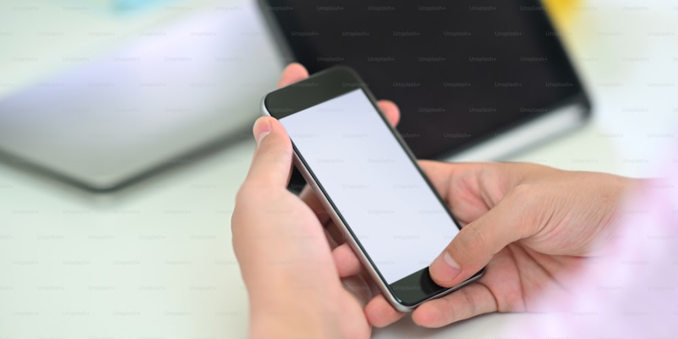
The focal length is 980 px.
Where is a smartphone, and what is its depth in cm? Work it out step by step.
Pixel: (368, 182)
Edge pixels: (305, 81), (437, 296)
Size in pixels = sqrt((437 - 305)^2 + (296 - 81)^2) = 252 px
Actual size: about 12.4 cm
Depth = focal length * actual size / size in pixels = 980 * 12.4 / 252 = 48.2 cm
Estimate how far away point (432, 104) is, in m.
0.554
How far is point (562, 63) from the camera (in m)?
0.571
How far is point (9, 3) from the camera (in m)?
0.576
